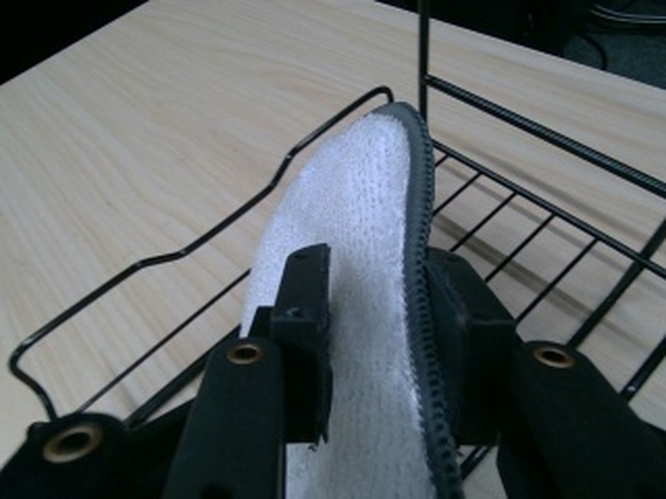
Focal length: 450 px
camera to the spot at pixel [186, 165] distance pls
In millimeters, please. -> 283 mm
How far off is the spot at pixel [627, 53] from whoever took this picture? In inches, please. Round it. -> 49 in
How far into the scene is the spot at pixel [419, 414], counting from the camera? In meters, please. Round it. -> 0.08 m
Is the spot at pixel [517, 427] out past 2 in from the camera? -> Yes
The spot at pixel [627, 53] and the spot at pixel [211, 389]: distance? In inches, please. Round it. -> 60 in
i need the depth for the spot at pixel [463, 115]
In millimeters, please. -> 267 mm
